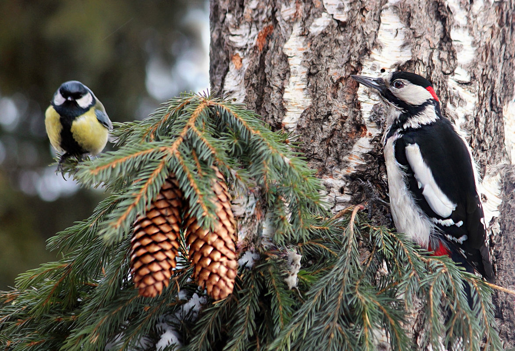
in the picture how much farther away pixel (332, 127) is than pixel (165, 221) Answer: 20 cm
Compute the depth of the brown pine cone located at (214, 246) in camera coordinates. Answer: 46 cm
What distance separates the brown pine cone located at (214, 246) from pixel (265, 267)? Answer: 7 cm
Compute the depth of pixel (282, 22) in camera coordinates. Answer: 68 cm
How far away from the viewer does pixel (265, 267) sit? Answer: 51 cm
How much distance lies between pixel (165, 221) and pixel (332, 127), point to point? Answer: 27 cm
